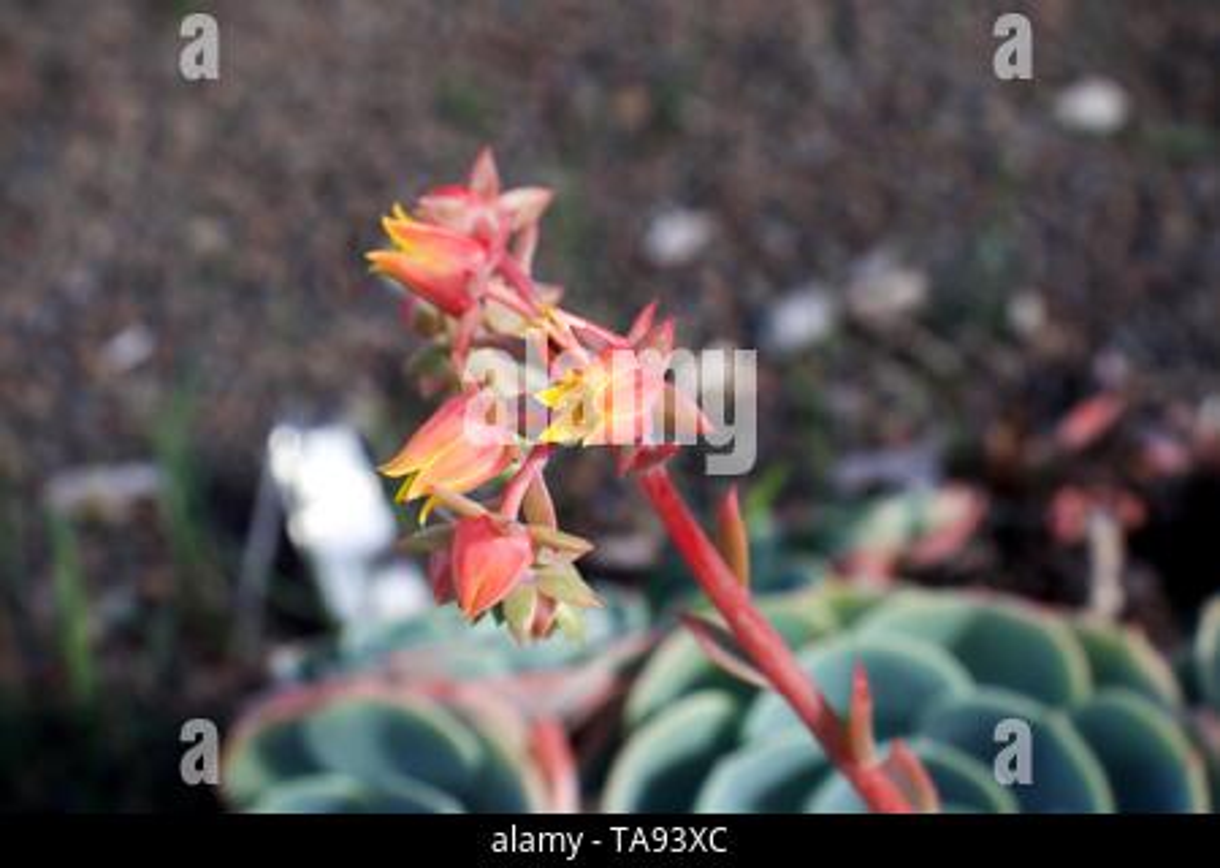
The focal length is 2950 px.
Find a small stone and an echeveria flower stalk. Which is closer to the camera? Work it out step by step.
Small stone: pixel (101, 489), depth ~ 75.1 cm
Echeveria flower stalk: pixel (586, 413), depth ~ 38.0 cm
Comparison: 38.0 < 75.1
Closer to the camera: echeveria flower stalk
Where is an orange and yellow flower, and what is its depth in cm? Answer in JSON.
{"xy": [454, 448], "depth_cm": 38.4}
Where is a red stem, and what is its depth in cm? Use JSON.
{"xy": [765, 644], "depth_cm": 41.4}
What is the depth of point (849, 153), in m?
0.813
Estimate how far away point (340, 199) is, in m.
0.823
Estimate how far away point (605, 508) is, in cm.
73.3
